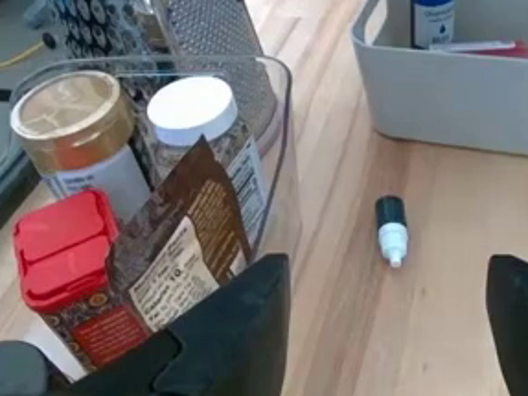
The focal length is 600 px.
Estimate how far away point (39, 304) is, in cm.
26.0
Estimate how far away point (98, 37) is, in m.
0.375
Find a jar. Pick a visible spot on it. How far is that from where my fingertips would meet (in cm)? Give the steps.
Where the fingertips would meet: at (393, 286), depth ≈ 11.0 cm
Jar: at (72, 122), depth ≈ 30.2 cm
Forward = object depth - fingertip depth = 30.2 - 11.0 = 19.2 cm
Right of the fingertips ≈ -14.5 cm
Down from the fingertips ≈ -4.9 cm
Total distance = √(forward² + right² + down²) = √(19.2² + (-14.5)² + (-4.9)²) = 24.6 cm
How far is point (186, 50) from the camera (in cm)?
36.4
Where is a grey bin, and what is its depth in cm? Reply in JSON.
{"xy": [499, 104], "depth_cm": 37.5}
